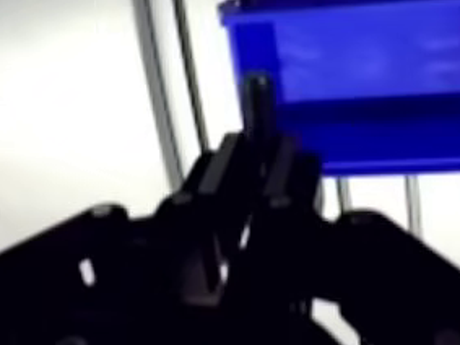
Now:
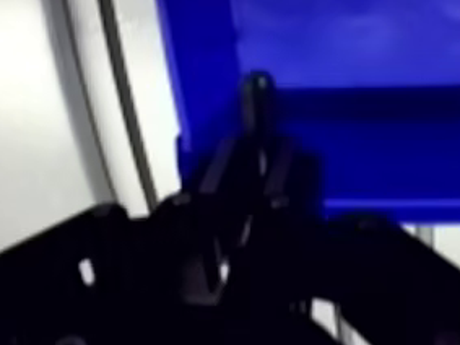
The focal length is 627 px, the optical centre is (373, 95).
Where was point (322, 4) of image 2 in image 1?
[337, 41]
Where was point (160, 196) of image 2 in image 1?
hidden
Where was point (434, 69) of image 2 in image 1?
[414, 83]
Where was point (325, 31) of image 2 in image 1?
[340, 60]
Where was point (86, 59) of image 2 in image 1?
[169, 83]
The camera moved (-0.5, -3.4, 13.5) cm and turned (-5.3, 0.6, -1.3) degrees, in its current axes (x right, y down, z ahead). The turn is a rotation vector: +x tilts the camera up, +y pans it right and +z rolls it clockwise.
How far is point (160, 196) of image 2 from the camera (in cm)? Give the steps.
Match in image 1: hidden, so can't triangulate
Depth ≈ 32.6 cm
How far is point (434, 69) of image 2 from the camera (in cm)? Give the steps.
Match in image 1: (414, 83)
Lens distortion: small
With the camera's turn undone = (414, 83) rotated by (5.3, -0.6, 1.3) degrees = (409, 26)
Parallax in y = 26 - 69 = -43 px
Pixels from centre = 26 - 95 = -69 px
Depth = (focal length · move down - pixels from centre · move ahead) / parallax = (627 · (-3.4) - (-69) · 13.5) / (-43) = (-2131.8 - (-931.5)) / (-43) = -1200.3 / (-43) = 27.9 cm
